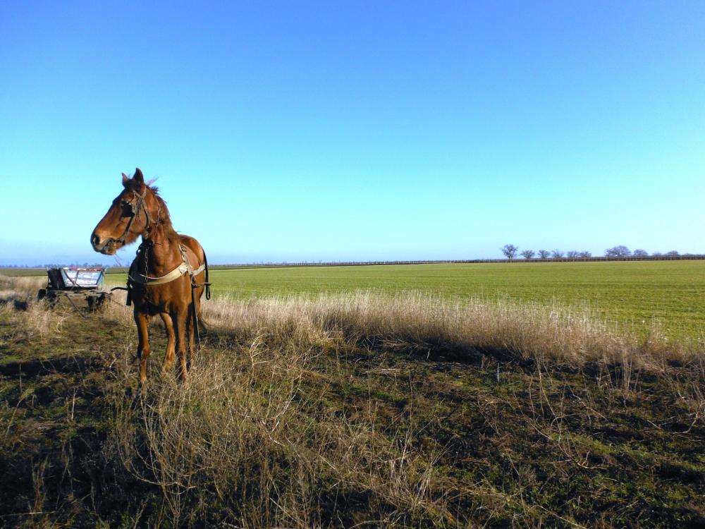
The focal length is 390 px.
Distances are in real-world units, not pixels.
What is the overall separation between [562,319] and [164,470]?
688cm

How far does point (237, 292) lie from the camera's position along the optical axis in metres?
28.6

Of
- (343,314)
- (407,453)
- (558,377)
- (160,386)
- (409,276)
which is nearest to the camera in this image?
(407,453)

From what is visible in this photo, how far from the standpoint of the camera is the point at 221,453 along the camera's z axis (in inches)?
112

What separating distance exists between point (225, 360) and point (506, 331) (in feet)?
15.3

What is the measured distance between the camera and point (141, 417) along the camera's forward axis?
3709mm

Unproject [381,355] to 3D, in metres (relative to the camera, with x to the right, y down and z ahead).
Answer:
(0.50, 1.55, 6.62)

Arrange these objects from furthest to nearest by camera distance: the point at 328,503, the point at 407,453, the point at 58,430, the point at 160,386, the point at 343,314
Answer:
the point at 343,314
the point at 160,386
the point at 58,430
the point at 407,453
the point at 328,503

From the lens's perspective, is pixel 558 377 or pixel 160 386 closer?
pixel 160 386

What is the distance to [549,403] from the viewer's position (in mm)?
4227

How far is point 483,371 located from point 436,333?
1785 mm

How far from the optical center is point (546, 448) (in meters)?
3.25

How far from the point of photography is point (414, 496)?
246cm

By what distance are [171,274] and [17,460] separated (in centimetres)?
231

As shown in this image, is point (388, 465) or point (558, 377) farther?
point (558, 377)

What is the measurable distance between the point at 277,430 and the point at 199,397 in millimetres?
1152

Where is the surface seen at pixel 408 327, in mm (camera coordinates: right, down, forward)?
(1125, 1266, 7758)

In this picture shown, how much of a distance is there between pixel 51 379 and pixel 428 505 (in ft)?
17.1

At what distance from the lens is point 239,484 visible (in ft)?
8.77

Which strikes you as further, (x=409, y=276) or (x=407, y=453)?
(x=409, y=276)

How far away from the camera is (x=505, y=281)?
113 feet

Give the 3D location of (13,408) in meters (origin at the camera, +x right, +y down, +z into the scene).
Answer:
(-3.60, 1.53, 4.11)

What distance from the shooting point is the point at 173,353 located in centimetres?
492
